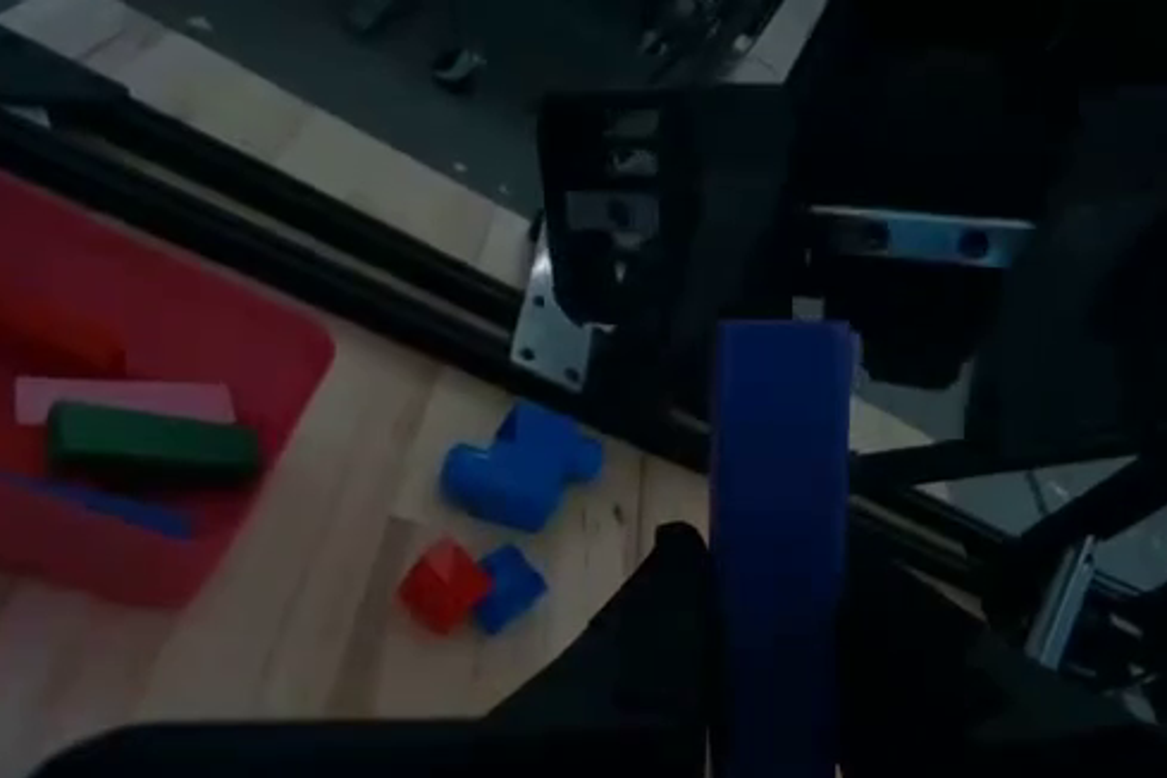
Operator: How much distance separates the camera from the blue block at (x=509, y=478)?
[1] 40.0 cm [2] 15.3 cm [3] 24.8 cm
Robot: 1
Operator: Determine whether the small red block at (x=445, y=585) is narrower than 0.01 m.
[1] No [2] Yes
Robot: 1
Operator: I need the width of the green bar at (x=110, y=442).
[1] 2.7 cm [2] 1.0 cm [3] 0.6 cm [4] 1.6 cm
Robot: 1
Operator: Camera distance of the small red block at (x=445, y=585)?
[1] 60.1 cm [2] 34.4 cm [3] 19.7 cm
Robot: 2
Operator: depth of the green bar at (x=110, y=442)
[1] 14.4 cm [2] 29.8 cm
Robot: 2
